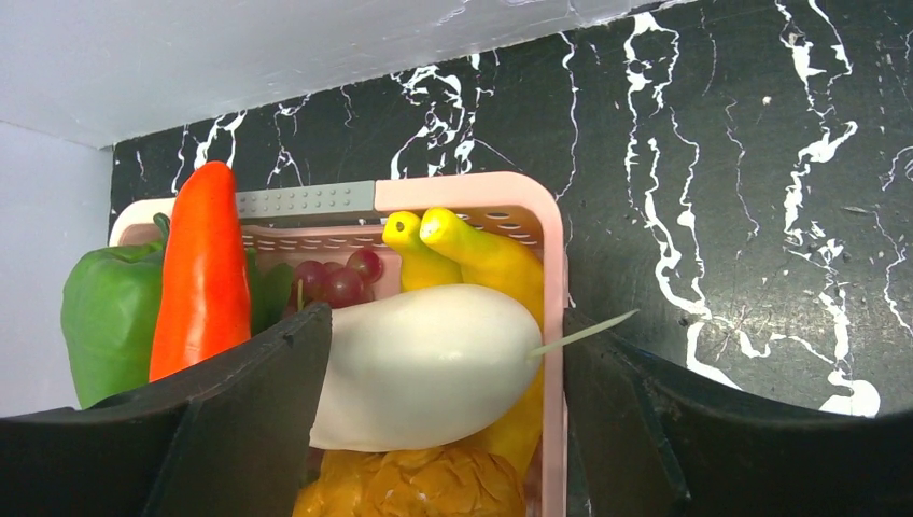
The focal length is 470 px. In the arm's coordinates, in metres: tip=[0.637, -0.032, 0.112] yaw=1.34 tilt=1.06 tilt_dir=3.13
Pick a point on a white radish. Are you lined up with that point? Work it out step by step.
White radish: at (435, 349)
Going straight down, the gripper lands at: (440, 318)
Gap right in the image ≈ 0.007 m
Gap up in the image ≈ -0.010 m
Image right, in the arm's axes = (cos(yaw), sin(yaw)) = (cos(1.34), sin(1.34)) = (0.229, 0.973)
Image up, in the arm's axes = (-sin(yaw), cos(yaw)) = (-0.973, 0.229)
Move = gap right · image right + gap up · image up = 0.007 · (0.229, 0.973) + (-0.010) · (-0.973, 0.229) = (0.011, 0.005) m
Target = tip + move = (0.637, -0.032) + (0.011, 0.005) = (0.648, -0.027) m
Distance to move = √(0.011² + 0.005²) = 0.012 m
Lined up (within 0.02 m)? 0.012 < 0.02, so yes
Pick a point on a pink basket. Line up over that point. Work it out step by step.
Pink basket: at (499, 199)
Going straight down, the gripper lands at: (440, 318)
Gap right in the image ≈ 0.020 m
Gap up in the image ≈ 0.038 m
Image right, in the arm's axes = (cos(yaw), sin(yaw)) = (cos(1.34), sin(1.34)) = (0.229, 0.973)
Image up, in the arm's axes = (-sin(yaw), cos(yaw)) = (-0.973, 0.229)
Move = gap right · image right + gap up · image up = 0.020 · (0.229, 0.973) + 0.038 · (-0.973, 0.229) = (-0.032, 0.028) m
Target = tip + move = (0.637, -0.032) + (-0.032, 0.028) = (0.605, -0.004) m
Distance to move = √((-0.032)² + 0.028²) = 0.043 m
Already lined up (within 0.02 m)? 0.043 ≥ 0.02, so no
